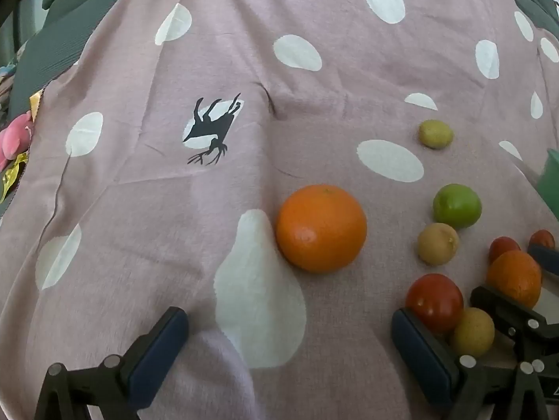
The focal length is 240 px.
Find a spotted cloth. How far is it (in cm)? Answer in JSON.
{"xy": [331, 82], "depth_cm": 23.2}
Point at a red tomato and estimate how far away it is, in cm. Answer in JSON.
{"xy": [434, 302], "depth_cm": 9.2}
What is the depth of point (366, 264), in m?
0.132
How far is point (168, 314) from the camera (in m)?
0.093
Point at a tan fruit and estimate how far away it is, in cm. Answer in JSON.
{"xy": [473, 331], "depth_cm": 8.7}
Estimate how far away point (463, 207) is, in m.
0.135
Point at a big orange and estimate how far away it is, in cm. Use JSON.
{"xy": [321, 228], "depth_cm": 10.3}
